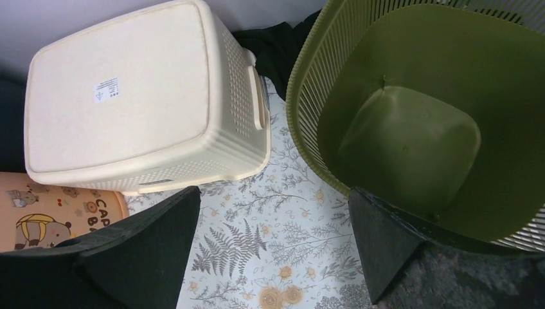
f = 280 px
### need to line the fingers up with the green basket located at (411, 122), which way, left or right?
Right, as far as I can tell.

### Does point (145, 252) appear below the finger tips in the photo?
Yes.

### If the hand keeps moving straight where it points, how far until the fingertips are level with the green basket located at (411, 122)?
About 268 mm.

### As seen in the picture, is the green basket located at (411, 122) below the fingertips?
No.

